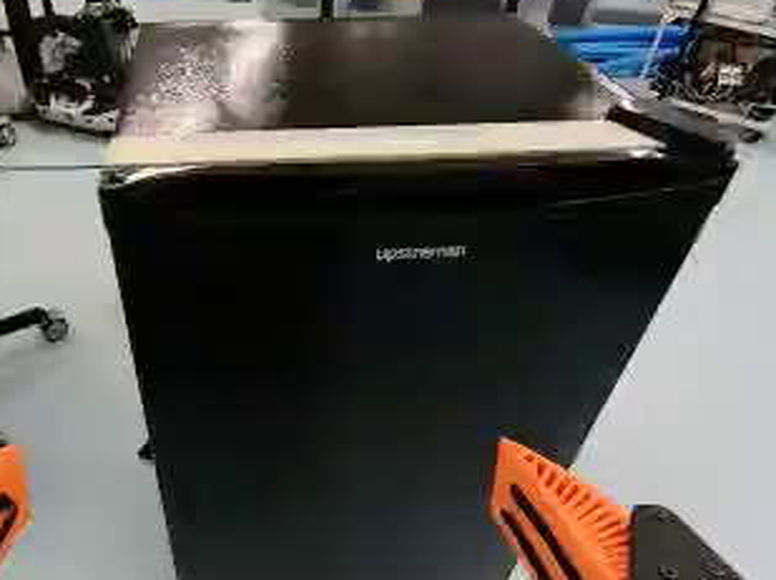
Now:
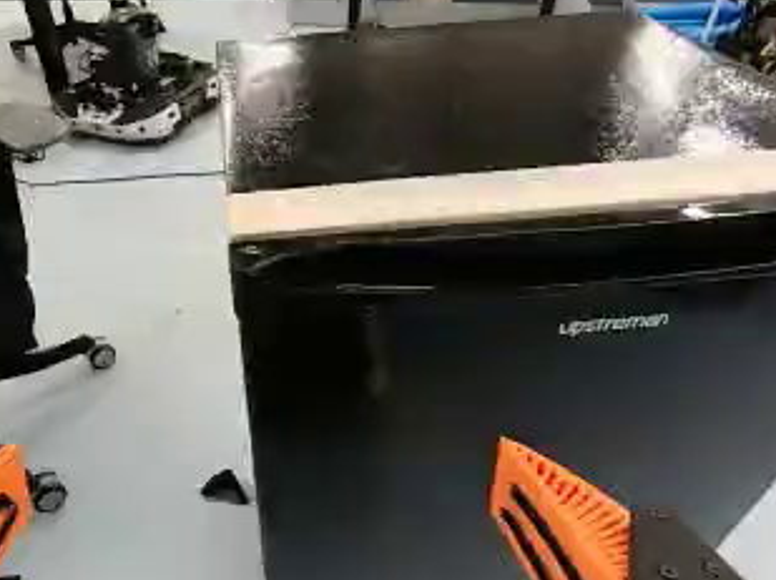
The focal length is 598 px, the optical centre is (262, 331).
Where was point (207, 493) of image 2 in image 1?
[143, 454]
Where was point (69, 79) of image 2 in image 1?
[43, 69]
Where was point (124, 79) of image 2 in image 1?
[96, 71]
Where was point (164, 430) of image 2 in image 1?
[110, 399]
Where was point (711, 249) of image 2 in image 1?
[499, 198]
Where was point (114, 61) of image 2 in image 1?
[88, 54]
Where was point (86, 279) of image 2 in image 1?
[44, 259]
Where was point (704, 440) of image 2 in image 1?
[529, 375]
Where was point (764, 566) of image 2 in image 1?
hidden
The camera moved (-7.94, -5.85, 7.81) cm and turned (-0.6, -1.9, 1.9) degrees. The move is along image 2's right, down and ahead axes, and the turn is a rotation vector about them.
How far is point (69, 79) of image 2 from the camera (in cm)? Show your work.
In image 1: (43, 69)
Lens distortion: small
Corrected for the turn = (43, 69) rotated by (0.6, 1.9, -1.9) degrees = (56, 72)
Parallax in x = 56 - 69 = -13 px
Pixels from centre = 56 - 262 = -206 px
Depth = (focal length * move right - pixels from centre * move ahead) / parallax = (598 * (-7.94) - (-206) * 7.81) / (-13) = (-4748.12 - (-1608.86)) / (-13) = -3139.26 / (-13) = 241.5 cm
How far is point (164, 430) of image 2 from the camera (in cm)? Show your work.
In image 1: (110, 399)
Lens distortion: small
Corrected for the turn = (110, 399) rotated by (0.6, 1.9, -1.9) degrees = (133, 397)
Parallax in y = 397 - 430 = -33 px
Pixels from centre = 397 - 331 = 66 px
Depth = (focal length * move down - pixels from centre * move ahead) / parallax = (598 * (-5.85) - 66 * 7.81) / (-33) = (-3498.3 - 515.46) / (-33) = -4013.76 / (-33) = 121.6 cm
